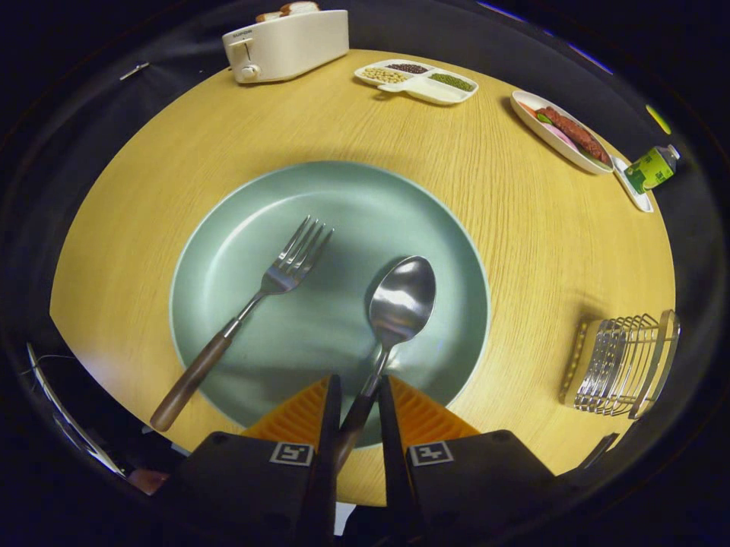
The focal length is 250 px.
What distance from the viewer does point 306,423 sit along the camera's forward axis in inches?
3.32

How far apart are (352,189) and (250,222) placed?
79mm

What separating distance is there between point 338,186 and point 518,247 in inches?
6.09

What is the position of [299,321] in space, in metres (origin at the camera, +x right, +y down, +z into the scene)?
(-0.043, 0.036, 0.155)

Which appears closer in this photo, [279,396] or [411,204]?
[279,396]

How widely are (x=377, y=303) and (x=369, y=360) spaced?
0.042 meters

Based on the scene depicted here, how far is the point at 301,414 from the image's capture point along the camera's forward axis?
0.092 m

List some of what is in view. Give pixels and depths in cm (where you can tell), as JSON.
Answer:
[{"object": "fork", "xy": [251, 308], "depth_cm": 14.9}, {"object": "green bottle", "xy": [652, 169]}, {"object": "steel spoon", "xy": [401, 298], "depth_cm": 15.3}, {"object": "white toaster", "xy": [284, 43]}, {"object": "wire cutlery holder", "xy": [620, 364]}, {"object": "pale green plate", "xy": [236, 228], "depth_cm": 16.1}]

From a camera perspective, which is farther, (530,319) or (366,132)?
(366,132)

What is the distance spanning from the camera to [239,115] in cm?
21.8

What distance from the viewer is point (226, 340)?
0.138 m

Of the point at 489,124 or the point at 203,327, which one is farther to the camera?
the point at 489,124

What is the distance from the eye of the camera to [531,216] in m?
0.189

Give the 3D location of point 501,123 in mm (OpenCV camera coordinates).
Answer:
(177, -228, 230)

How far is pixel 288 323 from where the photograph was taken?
0.154 m

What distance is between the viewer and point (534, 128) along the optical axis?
214 millimetres

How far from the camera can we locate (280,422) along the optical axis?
0.274 feet

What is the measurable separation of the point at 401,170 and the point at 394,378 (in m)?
0.183
